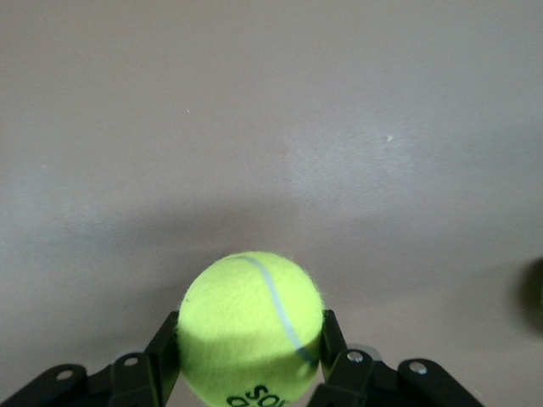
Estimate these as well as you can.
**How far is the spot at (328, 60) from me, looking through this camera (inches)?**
approx. 9.6 inches

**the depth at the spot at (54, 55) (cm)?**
approx. 24.5 centimetres

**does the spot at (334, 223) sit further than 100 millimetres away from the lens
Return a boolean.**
true

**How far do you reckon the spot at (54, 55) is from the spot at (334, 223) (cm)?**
approx. 24.6 centimetres

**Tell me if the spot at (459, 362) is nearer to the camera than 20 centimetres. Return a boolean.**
false

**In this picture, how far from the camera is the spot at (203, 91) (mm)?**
approx. 246 millimetres

